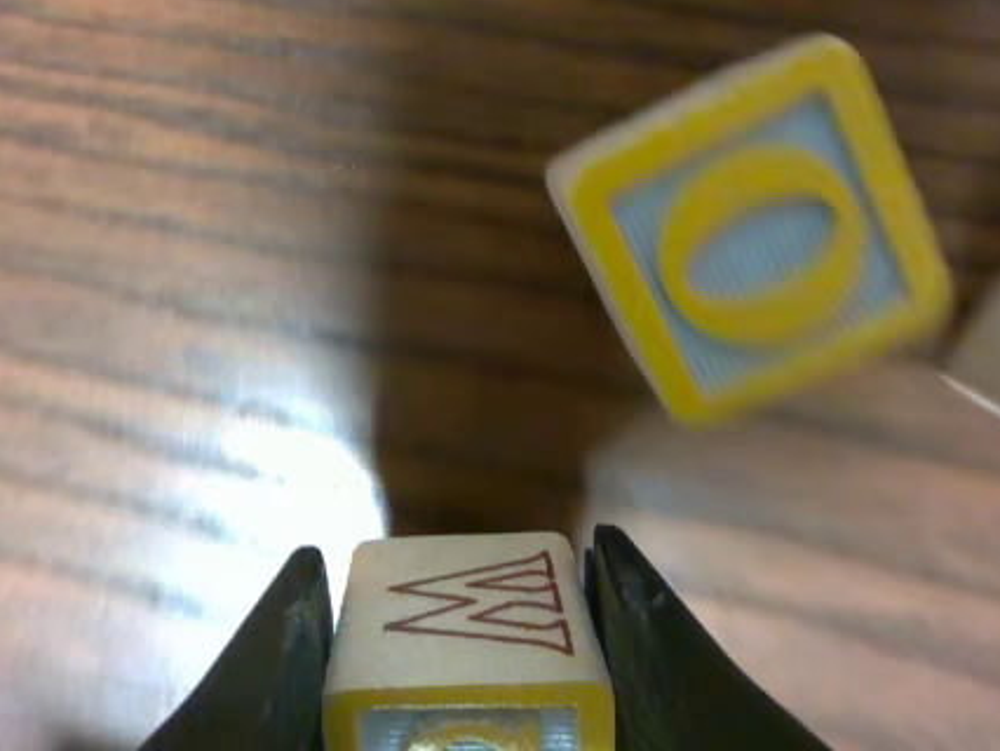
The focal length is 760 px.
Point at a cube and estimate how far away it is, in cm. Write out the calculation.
Position in the image: (735, 200)
Endpoints: (603, 299), (904, 166)
Span in pixels = sqrt((904 - 603)**2 + (299 - 166)**2) = 329 px
Physical span ~ 3.1 cm
Depth = focal length * physical span / span in pixels = 760 * 3.1 / 329 = 7.2 cm
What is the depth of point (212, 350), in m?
0.112
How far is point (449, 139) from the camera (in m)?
0.103
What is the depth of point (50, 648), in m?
0.126
